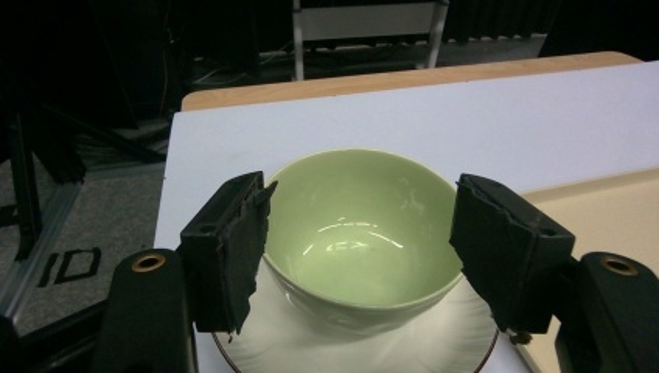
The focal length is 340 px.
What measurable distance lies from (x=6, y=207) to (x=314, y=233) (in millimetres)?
1397

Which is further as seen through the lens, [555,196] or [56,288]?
[56,288]

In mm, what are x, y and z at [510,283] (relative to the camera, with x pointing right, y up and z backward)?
(41, -22, -77)

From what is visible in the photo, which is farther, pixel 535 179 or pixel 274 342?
pixel 535 179

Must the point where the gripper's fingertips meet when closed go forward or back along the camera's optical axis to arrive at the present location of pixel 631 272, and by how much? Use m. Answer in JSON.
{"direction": "back", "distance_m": 0.051}

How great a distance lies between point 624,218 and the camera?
0.928 ft

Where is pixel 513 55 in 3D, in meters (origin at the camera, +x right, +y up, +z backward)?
(1.253, 0.898, -2.283)

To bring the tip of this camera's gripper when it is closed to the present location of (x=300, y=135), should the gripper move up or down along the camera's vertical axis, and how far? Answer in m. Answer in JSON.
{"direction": "up", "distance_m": 0.064}

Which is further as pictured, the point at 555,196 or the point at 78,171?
the point at 78,171

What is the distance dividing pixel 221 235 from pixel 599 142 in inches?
17.73

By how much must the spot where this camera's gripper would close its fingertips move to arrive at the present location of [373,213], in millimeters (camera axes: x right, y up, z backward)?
(23, -12, -134)

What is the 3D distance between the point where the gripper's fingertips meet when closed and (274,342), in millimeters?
127

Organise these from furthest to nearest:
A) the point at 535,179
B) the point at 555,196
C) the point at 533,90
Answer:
the point at 533,90 > the point at 535,179 > the point at 555,196

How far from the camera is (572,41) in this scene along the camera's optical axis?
1.329 meters

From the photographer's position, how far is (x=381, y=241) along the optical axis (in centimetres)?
24.9

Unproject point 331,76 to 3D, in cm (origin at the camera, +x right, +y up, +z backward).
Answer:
(1.1, 61.7, -189.2)

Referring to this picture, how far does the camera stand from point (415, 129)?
0.388 meters

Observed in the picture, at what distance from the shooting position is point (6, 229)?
3.472ft

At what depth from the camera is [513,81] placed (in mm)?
492

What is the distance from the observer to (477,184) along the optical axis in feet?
0.310

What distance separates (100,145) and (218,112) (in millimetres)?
1249

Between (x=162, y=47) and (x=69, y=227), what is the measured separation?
726mm

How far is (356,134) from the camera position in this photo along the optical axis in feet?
1.240

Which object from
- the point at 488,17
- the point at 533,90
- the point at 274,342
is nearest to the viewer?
the point at 274,342

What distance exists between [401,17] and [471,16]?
72.6 cm

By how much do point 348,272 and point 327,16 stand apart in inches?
66.09

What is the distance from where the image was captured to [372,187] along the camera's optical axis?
0.786ft
